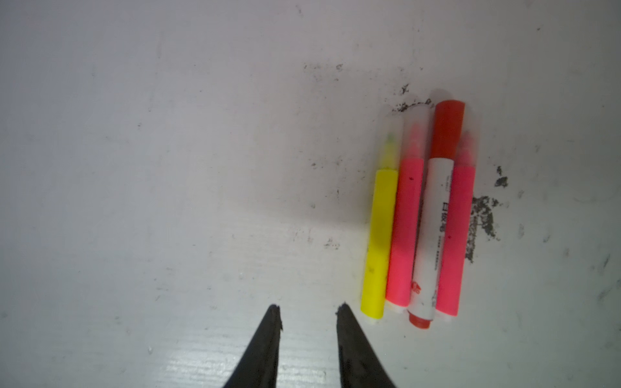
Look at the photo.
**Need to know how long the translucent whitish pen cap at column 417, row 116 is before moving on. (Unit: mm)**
35 millimeters

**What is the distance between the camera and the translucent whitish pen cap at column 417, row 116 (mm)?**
150 millimeters

